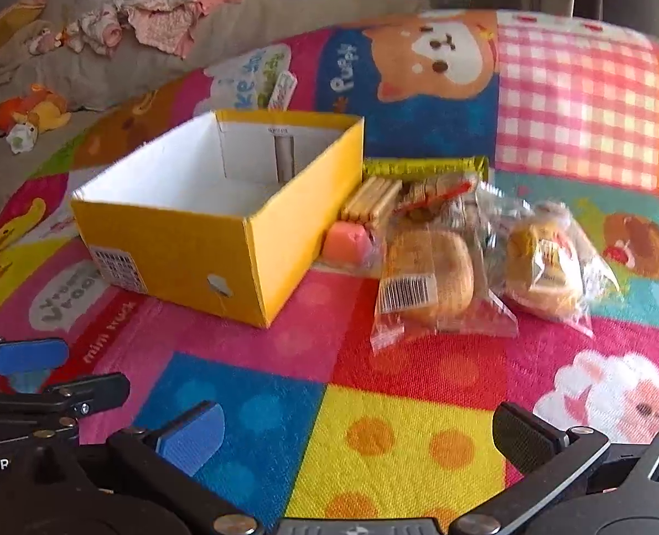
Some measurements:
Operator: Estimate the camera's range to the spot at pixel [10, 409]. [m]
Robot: The depth of the spot at pixel [10, 409] is 0.118 m.
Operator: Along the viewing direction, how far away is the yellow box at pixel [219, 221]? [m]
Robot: The camera sees the yellow box at pixel [219, 221] at a depth of 0.210 m.
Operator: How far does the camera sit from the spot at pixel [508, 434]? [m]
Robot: Relative to the camera, the spot at pixel [508, 434] sits at a depth of 0.109 m.
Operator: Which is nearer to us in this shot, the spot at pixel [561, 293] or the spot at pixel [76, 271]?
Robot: Of the two, the spot at pixel [561, 293] and the spot at pixel [76, 271], the one nearest the camera is the spot at pixel [561, 293].
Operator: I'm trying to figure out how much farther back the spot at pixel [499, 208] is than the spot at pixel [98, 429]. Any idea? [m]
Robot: How much farther the spot at pixel [499, 208] is than the spot at pixel [98, 429] from the camera: 0.091 m.
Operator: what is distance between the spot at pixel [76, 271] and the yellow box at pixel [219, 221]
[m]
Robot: The segment joining the spot at pixel [76, 271] and the yellow box at pixel [219, 221] has a length of 0.195 m.
